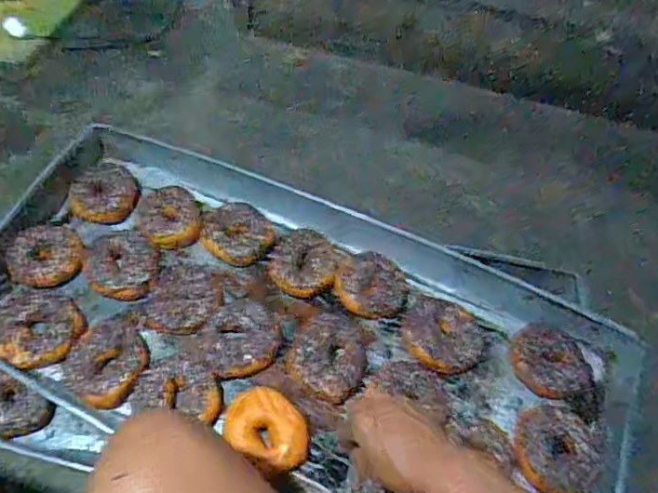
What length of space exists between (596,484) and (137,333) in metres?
0.567

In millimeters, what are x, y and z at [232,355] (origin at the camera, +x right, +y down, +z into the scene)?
(-120, 136, 654)

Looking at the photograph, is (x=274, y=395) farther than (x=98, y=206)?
No

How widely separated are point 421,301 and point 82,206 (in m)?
0.503

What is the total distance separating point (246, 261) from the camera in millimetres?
739

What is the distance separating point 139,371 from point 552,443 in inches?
20.00

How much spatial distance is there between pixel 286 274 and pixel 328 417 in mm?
194

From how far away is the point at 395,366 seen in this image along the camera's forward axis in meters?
0.686

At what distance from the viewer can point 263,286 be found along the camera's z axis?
722mm

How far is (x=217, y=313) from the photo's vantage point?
686 mm

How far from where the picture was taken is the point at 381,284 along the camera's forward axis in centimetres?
72.9

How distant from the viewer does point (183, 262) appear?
72.7cm

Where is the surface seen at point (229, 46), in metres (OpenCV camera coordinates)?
(-0.163, -0.327, 0.862)

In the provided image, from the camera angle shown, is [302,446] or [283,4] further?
[283,4]

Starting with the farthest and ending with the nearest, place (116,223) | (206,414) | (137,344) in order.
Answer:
1. (116,223)
2. (137,344)
3. (206,414)

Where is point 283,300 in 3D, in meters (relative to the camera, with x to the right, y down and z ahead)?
(-0.061, 0.073, 0.709)

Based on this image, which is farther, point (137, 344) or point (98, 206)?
point (98, 206)

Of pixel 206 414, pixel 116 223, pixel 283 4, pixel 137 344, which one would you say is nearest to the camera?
pixel 206 414

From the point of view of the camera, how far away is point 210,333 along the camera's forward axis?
665 millimetres

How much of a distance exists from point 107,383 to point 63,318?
0.111 m

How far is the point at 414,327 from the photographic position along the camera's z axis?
711 mm

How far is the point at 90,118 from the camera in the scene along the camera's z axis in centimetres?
84.2

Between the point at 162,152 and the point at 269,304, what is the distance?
0.346 m
